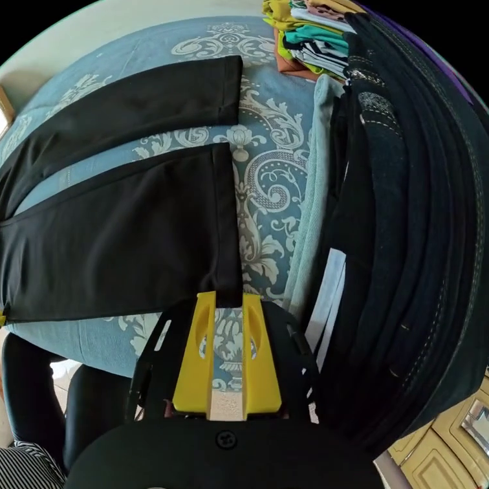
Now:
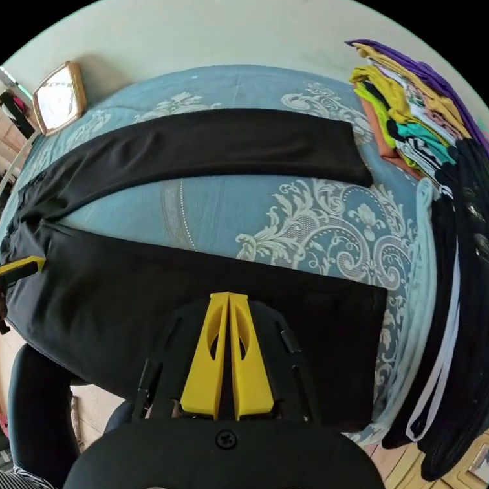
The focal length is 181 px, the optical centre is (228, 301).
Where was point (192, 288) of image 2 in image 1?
[78, 254]
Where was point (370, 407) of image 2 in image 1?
hidden
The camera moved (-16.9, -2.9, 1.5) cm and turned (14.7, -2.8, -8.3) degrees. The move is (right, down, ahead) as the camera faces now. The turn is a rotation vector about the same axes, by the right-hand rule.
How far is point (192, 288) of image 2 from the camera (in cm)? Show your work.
In image 1: (78, 254)
Lens distortion: too large to triangulate
Depth: about 23.7 cm
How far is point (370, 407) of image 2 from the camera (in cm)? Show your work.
In image 1: hidden, so can't triangulate
Depth: about 18.7 cm
